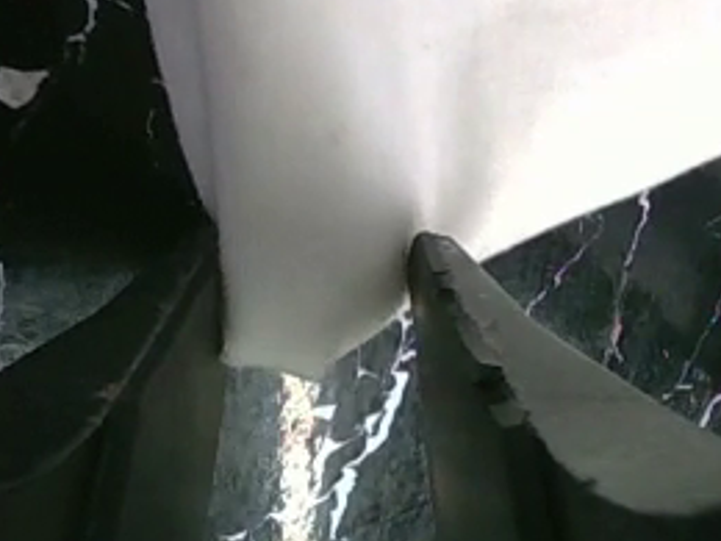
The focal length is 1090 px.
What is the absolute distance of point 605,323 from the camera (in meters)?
0.218

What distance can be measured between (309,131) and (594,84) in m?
0.047

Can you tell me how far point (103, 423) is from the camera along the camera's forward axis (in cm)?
8.3

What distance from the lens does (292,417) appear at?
0.595 ft

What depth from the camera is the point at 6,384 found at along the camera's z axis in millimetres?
91

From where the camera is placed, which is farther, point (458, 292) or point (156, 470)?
point (458, 292)

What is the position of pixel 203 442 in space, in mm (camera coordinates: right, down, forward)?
(-19, 20, 132)

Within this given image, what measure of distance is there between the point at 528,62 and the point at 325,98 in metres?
0.032

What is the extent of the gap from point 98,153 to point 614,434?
7.7 centimetres

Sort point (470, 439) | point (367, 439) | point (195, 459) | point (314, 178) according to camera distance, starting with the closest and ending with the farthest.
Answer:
point (470, 439), point (195, 459), point (314, 178), point (367, 439)

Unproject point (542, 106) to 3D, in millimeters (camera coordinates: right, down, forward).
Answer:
(26, -24, 155)

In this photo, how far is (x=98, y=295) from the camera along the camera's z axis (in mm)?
146

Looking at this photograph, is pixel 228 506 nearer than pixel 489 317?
No

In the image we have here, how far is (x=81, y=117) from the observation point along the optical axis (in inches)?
5.13

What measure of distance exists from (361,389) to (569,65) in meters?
0.067

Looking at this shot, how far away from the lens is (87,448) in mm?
76

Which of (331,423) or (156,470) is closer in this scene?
(156,470)

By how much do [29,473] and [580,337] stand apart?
0.161m

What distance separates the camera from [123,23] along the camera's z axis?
0.415 feet

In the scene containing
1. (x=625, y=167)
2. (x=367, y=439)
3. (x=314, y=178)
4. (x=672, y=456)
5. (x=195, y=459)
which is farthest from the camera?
(x=367, y=439)

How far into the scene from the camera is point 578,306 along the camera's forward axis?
20.9 cm

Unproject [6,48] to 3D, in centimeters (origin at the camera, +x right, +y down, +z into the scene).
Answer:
(-4.0, -2.5, 12.0)
